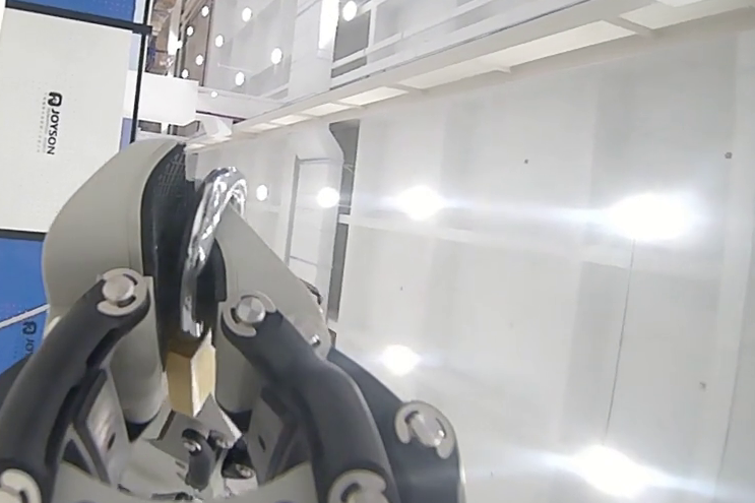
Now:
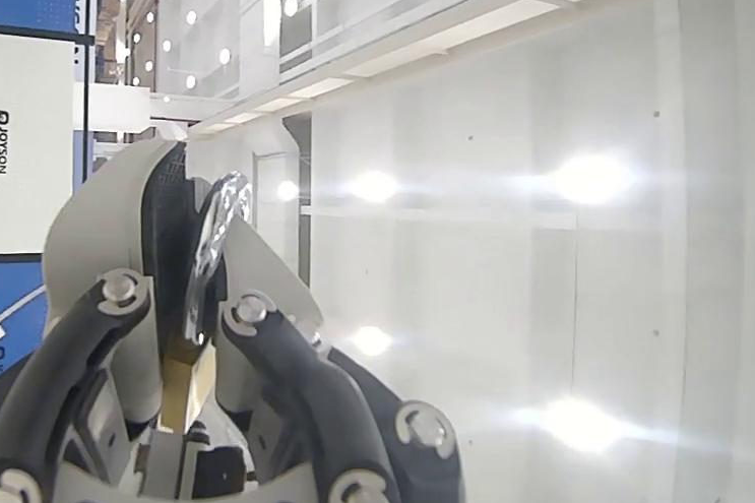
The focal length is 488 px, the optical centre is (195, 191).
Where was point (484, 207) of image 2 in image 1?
[533, 235]
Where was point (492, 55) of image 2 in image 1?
[558, 77]
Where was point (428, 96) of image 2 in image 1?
[485, 113]
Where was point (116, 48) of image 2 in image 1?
[168, 39]
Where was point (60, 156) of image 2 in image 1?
[107, 142]
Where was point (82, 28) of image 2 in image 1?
[140, 18]
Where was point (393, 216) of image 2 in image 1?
[435, 235]
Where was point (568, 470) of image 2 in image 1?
out of view
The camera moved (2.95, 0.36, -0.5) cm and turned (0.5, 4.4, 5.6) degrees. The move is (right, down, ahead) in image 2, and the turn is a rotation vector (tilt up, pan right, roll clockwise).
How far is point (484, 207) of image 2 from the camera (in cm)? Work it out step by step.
Match in image 1: (533, 235)
Lens distortion: too large to triangulate
Depth ≈ 675.4 cm
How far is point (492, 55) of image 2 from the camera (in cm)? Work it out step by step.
Match in image 1: (558, 77)
Lens distortion: too large to triangulate
Depth ≈ 650.8 cm
